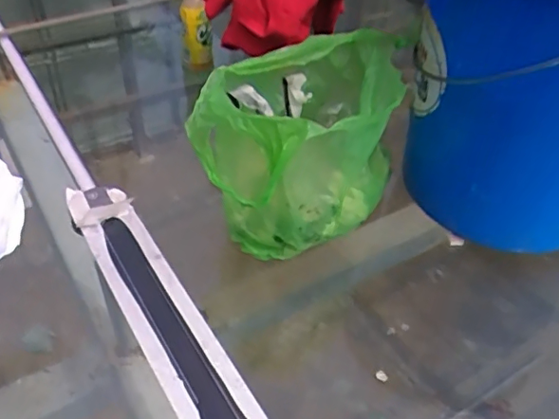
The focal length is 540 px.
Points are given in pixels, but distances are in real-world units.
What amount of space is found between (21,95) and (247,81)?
119.2 centimetres

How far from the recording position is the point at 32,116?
163.7 centimetres

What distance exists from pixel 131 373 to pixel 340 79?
1.970 feet

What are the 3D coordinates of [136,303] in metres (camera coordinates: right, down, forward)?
(-0.164, 0.108, 0.621)

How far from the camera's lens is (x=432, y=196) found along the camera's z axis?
735mm

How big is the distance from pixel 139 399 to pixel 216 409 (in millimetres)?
444

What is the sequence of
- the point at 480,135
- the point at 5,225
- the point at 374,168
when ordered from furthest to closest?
the point at 374,168 > the point at 480,135 > the point at 5,225

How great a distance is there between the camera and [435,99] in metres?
0.653

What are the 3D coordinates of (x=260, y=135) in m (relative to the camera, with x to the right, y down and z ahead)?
(-0.019, -0.075, 0.542)

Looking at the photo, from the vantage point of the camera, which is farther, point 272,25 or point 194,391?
point 272,25

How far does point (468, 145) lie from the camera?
635 millimetres

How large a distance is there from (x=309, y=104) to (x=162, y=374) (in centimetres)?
39.7

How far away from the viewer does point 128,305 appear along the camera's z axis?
24.35 inches

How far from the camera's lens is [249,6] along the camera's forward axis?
0.807 meters

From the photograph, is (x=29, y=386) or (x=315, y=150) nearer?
(x=315, y=150)

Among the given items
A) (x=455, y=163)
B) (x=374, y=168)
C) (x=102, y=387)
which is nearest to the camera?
(x=455, y=163)

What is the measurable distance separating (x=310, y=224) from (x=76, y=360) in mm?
724

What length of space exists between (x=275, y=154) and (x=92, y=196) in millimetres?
328

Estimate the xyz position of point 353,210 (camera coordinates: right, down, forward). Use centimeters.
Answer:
(9.1, 0.2, 66.5)

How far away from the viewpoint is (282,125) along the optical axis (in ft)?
1.751

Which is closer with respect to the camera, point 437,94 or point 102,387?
point 437,94

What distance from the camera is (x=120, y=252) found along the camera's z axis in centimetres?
68.7

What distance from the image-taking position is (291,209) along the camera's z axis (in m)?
0.598
